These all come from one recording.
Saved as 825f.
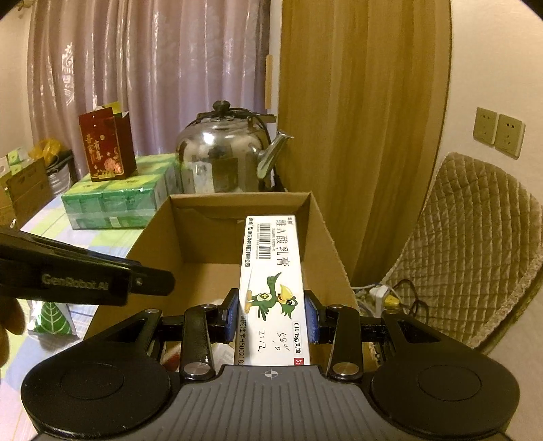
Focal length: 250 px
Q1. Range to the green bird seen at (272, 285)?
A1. 13.6 centimeters

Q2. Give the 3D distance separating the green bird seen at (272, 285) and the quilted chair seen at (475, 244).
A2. 53.9 centimeters

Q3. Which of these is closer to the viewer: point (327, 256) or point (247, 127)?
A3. Point (327, 256)

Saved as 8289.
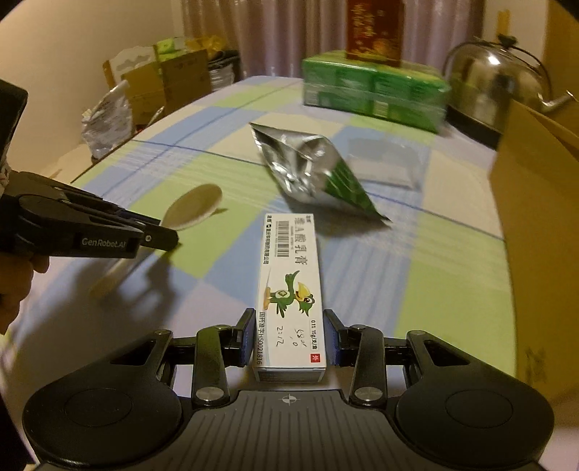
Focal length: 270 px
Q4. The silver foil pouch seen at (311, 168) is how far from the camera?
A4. 24.3 centimeters

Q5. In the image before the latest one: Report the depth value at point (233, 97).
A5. 125.8 centimeters

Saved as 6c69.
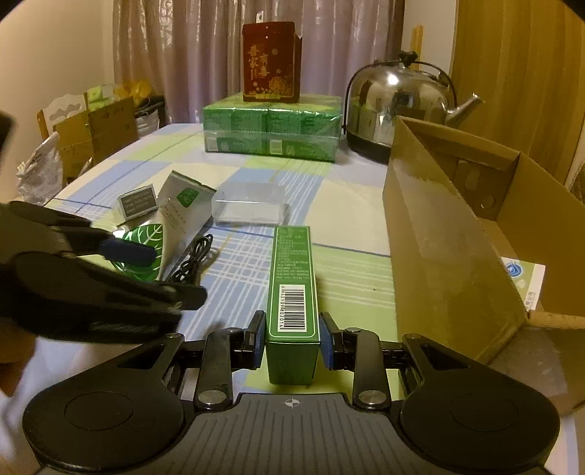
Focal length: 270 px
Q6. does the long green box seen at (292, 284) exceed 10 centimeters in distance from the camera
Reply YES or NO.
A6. YES

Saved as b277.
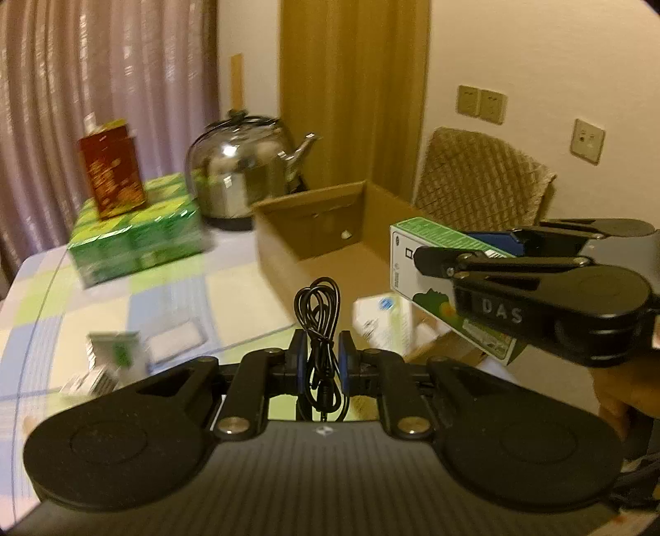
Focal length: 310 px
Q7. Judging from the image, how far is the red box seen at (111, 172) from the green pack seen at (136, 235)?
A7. 12.6 centimeters

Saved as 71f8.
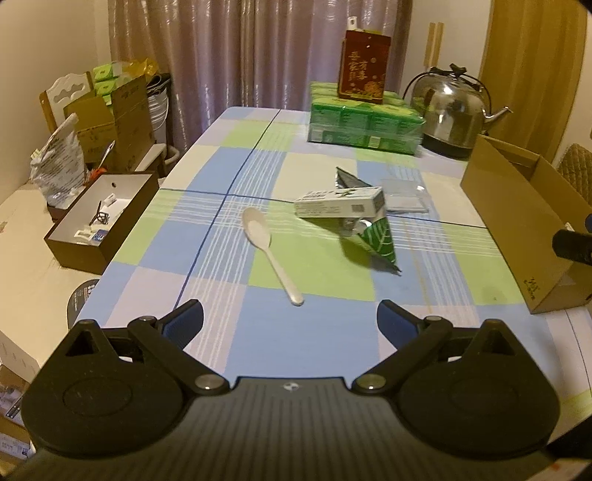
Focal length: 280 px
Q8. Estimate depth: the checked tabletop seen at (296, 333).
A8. 26.8 centimeters

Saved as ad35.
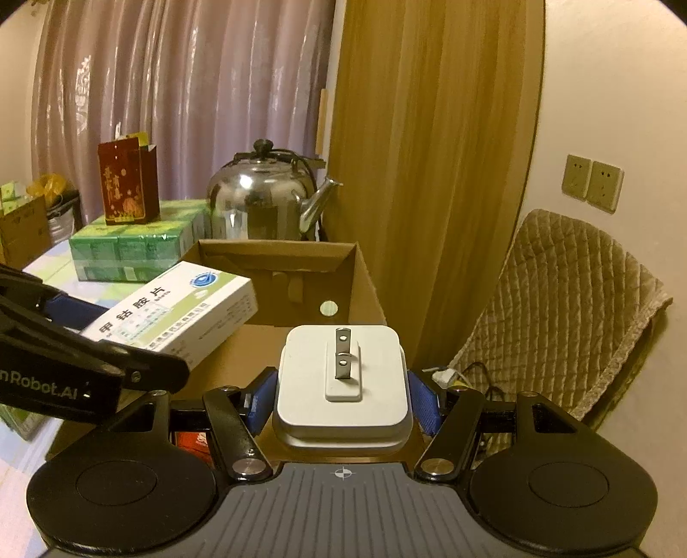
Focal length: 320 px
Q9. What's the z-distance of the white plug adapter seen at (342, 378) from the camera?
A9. 11.9 centimeters

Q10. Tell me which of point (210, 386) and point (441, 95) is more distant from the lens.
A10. Point (441, 95)

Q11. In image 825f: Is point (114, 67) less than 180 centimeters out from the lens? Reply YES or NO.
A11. YES

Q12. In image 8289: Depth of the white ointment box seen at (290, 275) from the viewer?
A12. 15.1 centimeters

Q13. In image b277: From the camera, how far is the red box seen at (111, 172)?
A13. 43.3 centimeters

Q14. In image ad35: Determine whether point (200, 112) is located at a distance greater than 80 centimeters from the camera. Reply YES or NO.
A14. YES

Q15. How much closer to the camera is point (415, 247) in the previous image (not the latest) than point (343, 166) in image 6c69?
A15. 10.5 centimeters

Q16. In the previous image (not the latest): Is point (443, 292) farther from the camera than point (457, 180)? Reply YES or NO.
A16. NO

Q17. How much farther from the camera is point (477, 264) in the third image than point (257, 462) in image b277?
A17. 4.7 centimeters

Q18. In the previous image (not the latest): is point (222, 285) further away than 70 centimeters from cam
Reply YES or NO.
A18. NO

